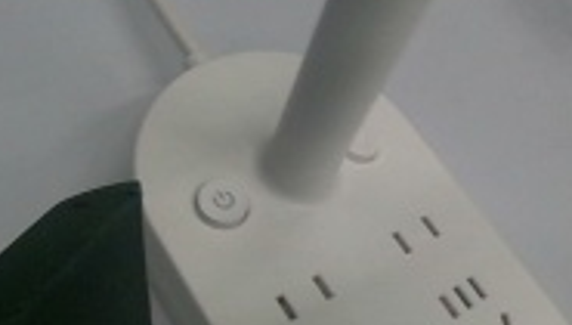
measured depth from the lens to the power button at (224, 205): 19.6 cm.
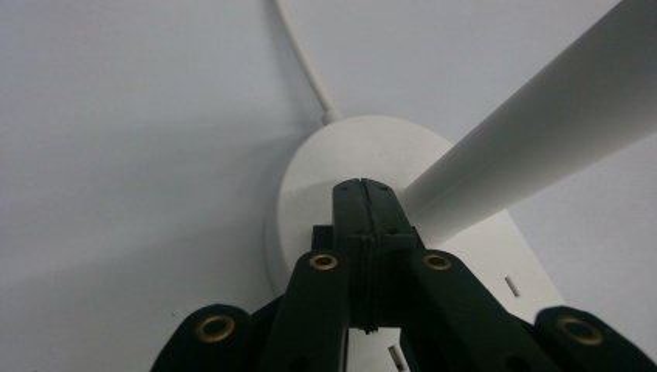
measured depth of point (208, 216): 13.4 cm.
